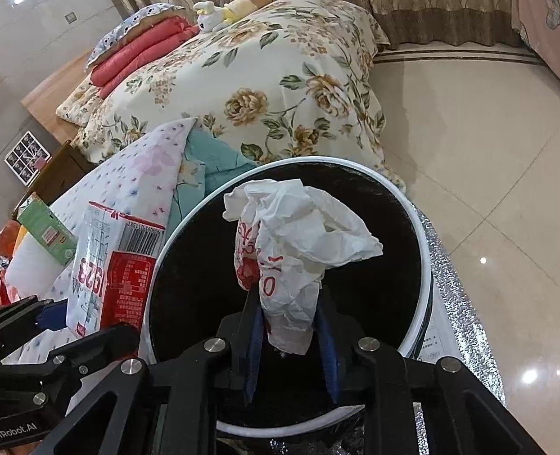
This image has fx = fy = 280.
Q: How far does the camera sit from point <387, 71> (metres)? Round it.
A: Approx. 1.20 m
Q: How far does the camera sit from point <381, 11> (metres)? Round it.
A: Approx. 1.22 m
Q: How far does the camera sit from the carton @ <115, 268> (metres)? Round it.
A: Approx. 0.13 m
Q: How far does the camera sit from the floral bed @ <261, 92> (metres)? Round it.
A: Approx. 0.72 m
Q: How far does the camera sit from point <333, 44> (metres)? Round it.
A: Approx. 0.65 m
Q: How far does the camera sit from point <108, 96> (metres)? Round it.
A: Approx. 1.10 m
